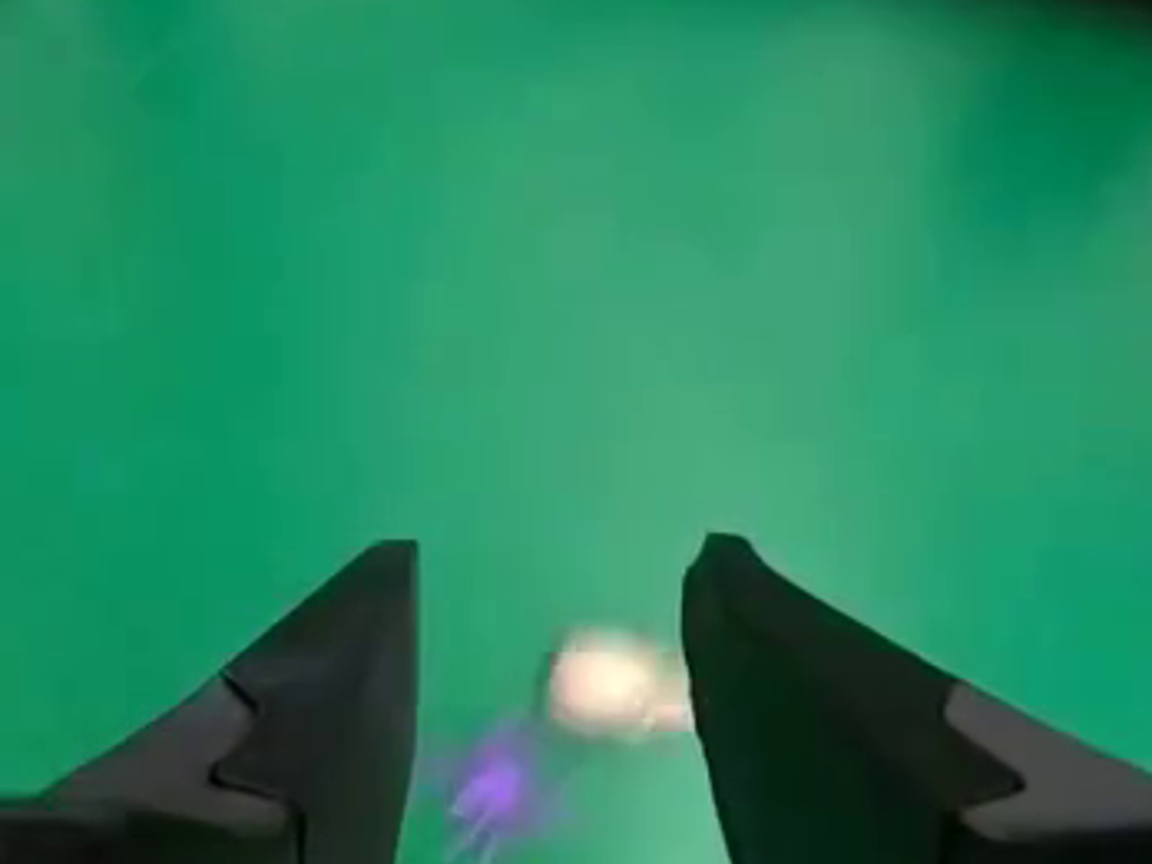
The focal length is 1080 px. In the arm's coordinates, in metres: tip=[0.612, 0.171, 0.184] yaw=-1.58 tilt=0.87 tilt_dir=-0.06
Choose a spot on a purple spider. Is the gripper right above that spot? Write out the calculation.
Purple spider: at (494, 792)
Spot straight below the gripper: (457, 806)
Error right in the image ~ 0.009 m
Error up in the image ~ 0.002 m
Image right, in the arm's axes = (cos(yaw), sin(yaw)) = (cos(-1.58), sin(-1.58)) = (-0.009, -1.000)
Image up, in the arm's axes = (-sin(yaw), cos(yaw)) = (1.000, -0.009)
Move = error right * image right + error up * image up = 0.009 * (-0.009, -1.000) + 0.002 * (1.000, -0.009) = (0.002, -0.009) m
Goal = tip + move = (0.612, 0.171) + (0.002, -0.009) = (0.614, 0.162) m
Length of the move = sqrt(0.002**2 + (-0.009)**2) = 0.009 m
Lined up (within 0.02 m)? 0.009 < 0.02, so yes
